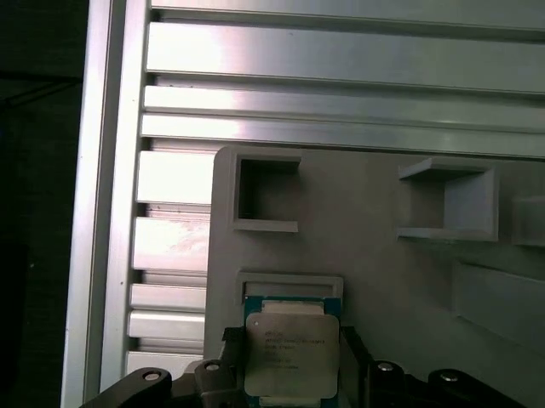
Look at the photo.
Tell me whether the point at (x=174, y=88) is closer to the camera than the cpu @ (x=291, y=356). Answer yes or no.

No.

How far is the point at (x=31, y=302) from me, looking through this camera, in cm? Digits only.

101.7

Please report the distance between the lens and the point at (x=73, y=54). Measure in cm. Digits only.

104.2

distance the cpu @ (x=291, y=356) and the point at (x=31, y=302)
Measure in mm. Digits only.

1159

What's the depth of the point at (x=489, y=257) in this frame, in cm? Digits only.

19.5

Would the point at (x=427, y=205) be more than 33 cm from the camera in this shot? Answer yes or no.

No.

